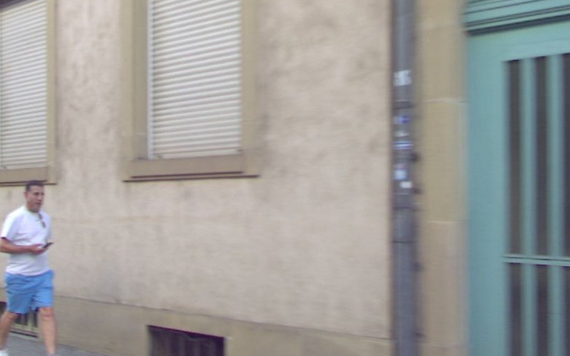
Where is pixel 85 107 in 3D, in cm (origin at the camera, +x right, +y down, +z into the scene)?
(-197, -68, 703)

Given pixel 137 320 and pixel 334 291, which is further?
pixel 137 320

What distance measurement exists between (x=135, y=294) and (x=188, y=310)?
72 cm

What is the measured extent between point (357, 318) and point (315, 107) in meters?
1.50

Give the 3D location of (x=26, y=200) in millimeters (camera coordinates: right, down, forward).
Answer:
(-2939, 247, 8019)

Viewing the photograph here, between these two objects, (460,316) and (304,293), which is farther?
(304,293)

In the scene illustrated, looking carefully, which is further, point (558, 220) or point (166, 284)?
point (166, 284)

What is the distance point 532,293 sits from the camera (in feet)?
15.2

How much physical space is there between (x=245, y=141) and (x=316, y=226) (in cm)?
107

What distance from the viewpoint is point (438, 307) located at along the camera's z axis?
4756mm

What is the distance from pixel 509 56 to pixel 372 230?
140 cm

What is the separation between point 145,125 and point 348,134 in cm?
233

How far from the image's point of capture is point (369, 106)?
16.5 ft

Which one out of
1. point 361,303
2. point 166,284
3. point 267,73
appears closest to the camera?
point 361,303

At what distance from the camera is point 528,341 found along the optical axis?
464 centimetres

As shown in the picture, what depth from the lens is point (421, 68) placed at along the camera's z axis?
16.1ft

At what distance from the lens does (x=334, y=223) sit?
5184 mm

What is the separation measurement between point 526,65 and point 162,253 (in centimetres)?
334

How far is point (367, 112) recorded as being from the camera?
197 inches

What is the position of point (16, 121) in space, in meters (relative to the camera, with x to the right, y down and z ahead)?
(-3.11, -0.63, 8.17)

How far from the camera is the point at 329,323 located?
204 inches

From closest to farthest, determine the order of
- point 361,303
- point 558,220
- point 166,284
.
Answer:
1. point 558,220
2. point 361,303
3. point 166,284

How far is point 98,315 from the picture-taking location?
22.4 feet
